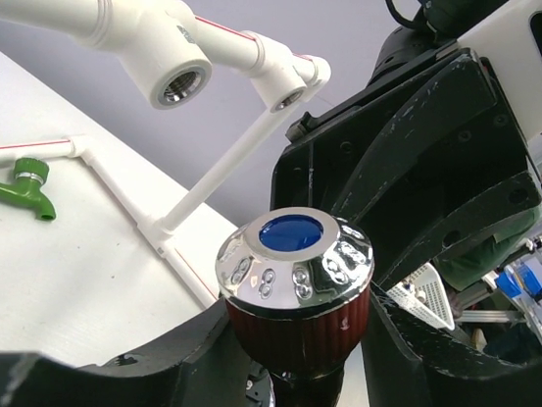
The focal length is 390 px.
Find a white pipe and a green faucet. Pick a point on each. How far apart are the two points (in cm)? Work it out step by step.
White pipe: at (268, 122), depth ~ 47.1 cm
Green faucet: at (30, 172), depth ~ 51.0 cm
Offset across the image ~ 32.8 cm
Depth offset = 51.0 - 47.1 = 3.9 cm
Distance = sqrt(offset across the image**2 + depth offset**2) = sqrt(32.8**2 + 3.9**2) = 33.0 cm
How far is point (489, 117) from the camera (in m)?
0.15
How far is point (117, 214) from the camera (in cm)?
61.4
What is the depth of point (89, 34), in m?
0.17
